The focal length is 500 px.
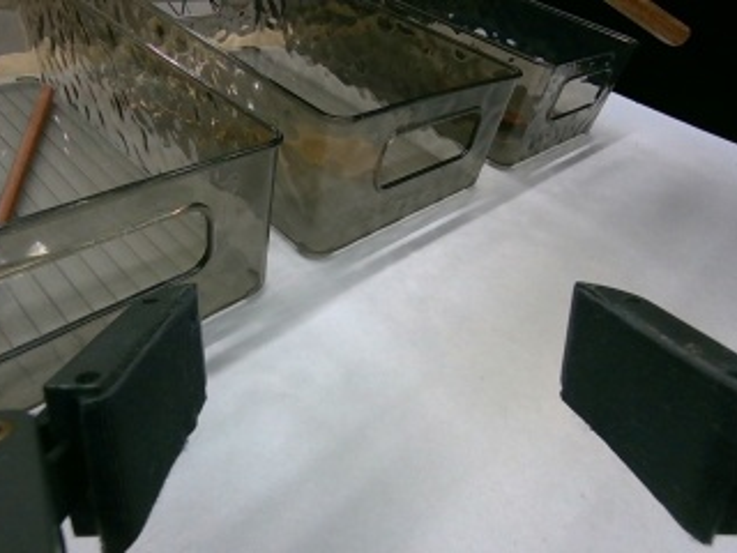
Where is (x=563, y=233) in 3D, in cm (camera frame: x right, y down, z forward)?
(12.0, -2.7, 31.6)

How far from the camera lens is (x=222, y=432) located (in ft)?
0.570

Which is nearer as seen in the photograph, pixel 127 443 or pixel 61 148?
pixel 127 443

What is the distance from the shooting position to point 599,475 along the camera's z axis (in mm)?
192

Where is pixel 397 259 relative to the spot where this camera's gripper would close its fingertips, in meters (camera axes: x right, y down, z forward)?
(0.011, -0.017, 0.152)

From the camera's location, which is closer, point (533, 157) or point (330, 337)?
point (330, 337)

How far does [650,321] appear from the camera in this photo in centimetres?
8.3

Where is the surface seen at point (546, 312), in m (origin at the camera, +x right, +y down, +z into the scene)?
(0.090, 0.018, 0.258)

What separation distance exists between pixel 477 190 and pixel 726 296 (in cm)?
15.7

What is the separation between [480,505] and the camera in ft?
0.570

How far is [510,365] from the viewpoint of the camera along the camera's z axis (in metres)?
0.225

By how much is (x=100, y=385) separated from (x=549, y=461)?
6.88 inches

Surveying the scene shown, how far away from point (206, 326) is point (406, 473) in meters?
0.100

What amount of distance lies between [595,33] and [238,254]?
37.5 cm

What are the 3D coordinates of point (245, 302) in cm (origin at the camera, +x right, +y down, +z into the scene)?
(-5.5, 1.2, 22.1)

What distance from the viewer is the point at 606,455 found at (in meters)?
0.199

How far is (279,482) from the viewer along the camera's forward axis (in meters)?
0.165

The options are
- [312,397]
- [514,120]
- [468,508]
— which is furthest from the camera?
[514,120]

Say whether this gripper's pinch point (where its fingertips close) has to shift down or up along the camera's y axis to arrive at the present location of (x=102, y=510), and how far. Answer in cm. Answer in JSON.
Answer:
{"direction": "down", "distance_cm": 2.4}

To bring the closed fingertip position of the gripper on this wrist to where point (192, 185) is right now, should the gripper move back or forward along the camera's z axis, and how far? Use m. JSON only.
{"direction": "forward", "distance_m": 0.045}

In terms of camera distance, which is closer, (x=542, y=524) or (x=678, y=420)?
(x=678, y=420)

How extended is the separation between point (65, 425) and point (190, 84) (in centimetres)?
18.3

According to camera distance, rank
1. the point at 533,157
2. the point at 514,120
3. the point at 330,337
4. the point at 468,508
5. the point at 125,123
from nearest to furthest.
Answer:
the point at 468,508 < the point at 330,337 < the point at 125,123 < the point at 514,120 < the point at 533,157

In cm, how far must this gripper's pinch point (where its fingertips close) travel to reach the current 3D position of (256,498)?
8.9

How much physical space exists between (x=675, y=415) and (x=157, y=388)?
0.078 metres

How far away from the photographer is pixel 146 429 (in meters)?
0.072

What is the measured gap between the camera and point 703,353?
2.92 inches
